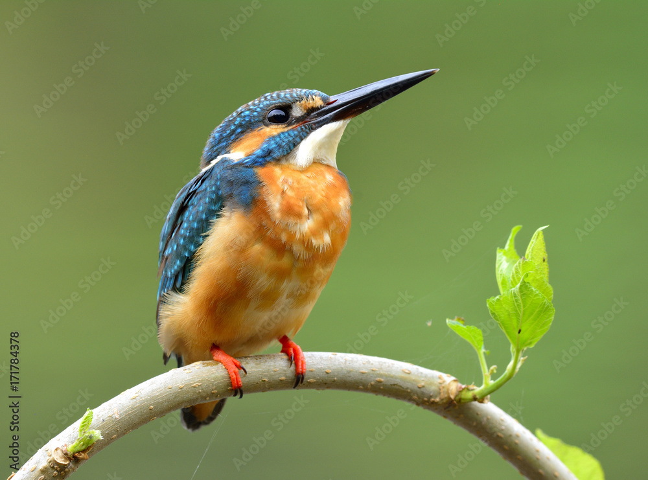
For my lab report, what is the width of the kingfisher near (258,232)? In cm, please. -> 5.1
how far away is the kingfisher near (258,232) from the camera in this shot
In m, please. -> 0.261
